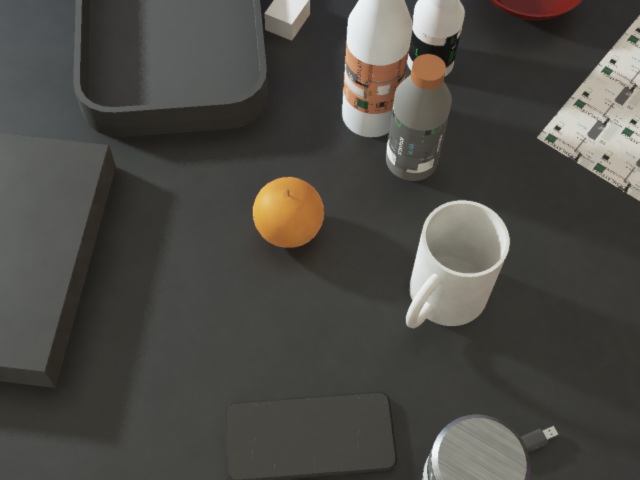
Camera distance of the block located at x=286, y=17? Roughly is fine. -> ~39 inches
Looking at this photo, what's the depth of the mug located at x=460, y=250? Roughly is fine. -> ~34 inches
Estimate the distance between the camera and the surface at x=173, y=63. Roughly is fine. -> ~39 inches
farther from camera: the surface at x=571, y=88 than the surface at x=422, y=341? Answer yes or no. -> yes
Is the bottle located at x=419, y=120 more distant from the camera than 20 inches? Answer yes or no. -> yes
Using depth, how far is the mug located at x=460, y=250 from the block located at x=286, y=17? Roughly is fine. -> ~13 inches
